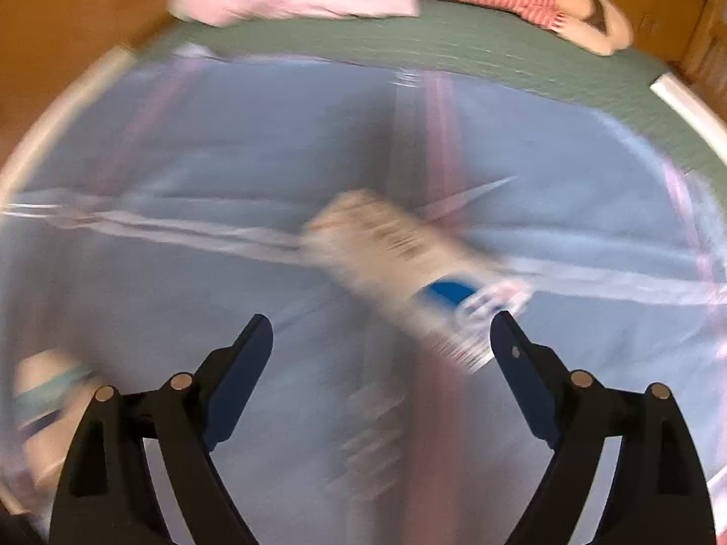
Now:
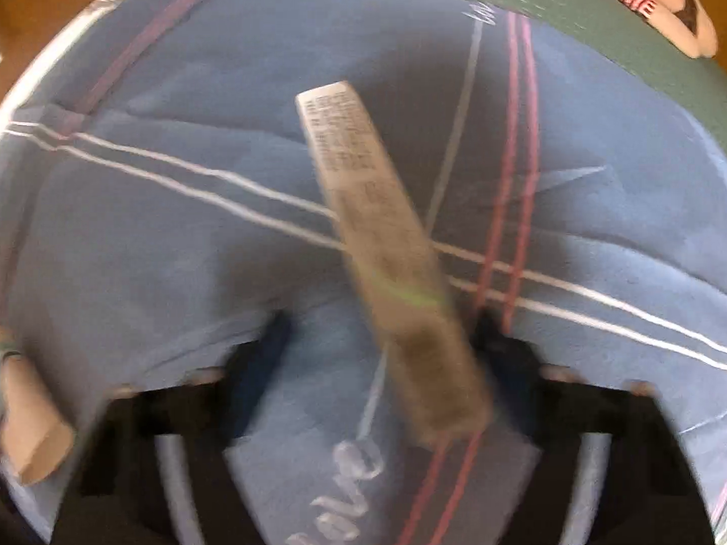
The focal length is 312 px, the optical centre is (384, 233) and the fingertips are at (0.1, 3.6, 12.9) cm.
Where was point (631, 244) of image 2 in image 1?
[547, 224]
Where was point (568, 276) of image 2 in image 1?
[495, 258]
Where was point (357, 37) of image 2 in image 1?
[316, 119]
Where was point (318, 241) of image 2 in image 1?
[324, 267]
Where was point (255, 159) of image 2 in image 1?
[265, 220]
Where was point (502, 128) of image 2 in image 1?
[429, 168]
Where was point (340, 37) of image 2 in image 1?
[302, 119]
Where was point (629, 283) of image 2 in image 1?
[547, 254]
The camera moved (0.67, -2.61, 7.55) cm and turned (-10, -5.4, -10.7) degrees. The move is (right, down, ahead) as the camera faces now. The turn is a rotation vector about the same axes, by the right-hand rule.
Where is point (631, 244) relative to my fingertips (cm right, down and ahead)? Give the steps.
In image 1: (547, 224)
Lens distortion: too large to triangulate
Estimated depth ≈ 15.0 cm
Right of the camera ≈ 15.6 cm
Down from the camera ≈ 0.7 cm
Offset = (right, down, depth) - fingertips = (15.6, 0.7, 15.0) - (0.1, 3.6, 12.9) = (15.5, -2.9, 2.1) cm
Between the fingers? no
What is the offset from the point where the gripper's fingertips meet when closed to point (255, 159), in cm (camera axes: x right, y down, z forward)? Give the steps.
In image 1: (265, 220)
Lens distortion: small
Corrected for the turn = (265, 220) rotated by (10, 5.4, 10.7) degrees = (304, 147)
Shift in x = 304 - 255 = 49 px
Pixels from centre = 304 - 384 = -80 px
Depth = (focal length × move right - pixels from centre × move ahead) / shift = (312 × 0.67 - (-80) × 7.55) / 49 = (209.04 - (-604)) / 49 = 813.04 / 49 = 16.6 cm
Right of the camera ≈ -7.5 cm
Down from the camera ≈ -4.3 cm
Offset = (right, down, depth) - fingertips = (-7.5, -4.3, 16.6) - (0.1, 3.6, 12.9) = (-7.6, -7.9, 3.7) cm
Between the fingers? no
